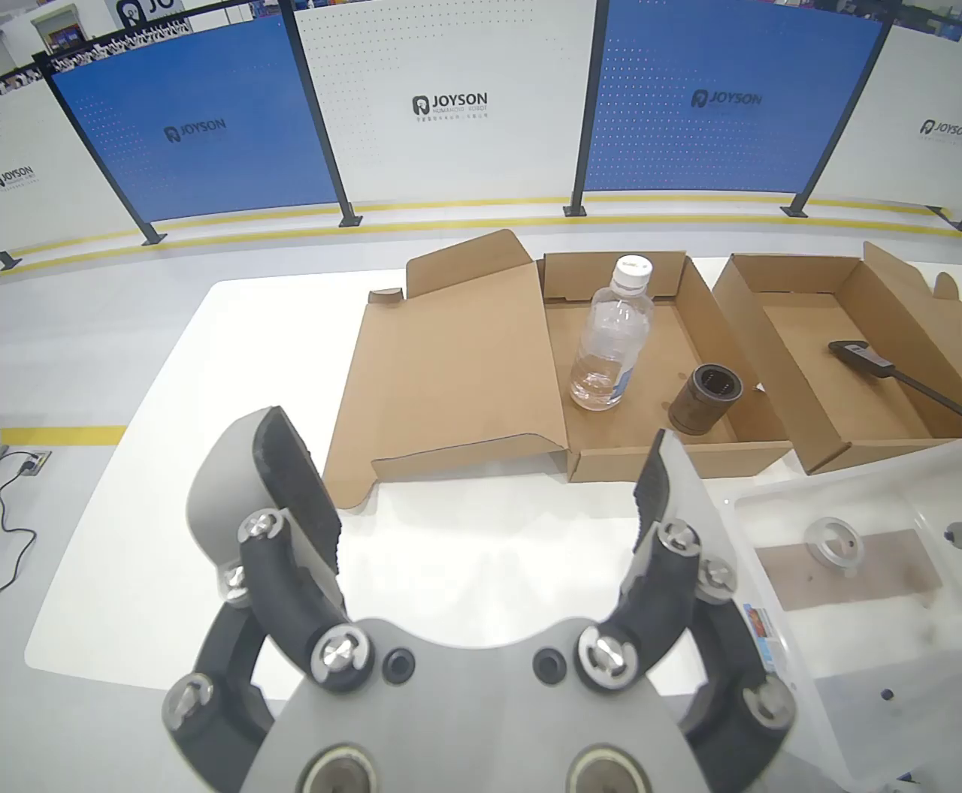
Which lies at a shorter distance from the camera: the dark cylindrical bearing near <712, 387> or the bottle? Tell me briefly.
I'd say the bottle.
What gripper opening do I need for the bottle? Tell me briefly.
roughly 2.3 inches
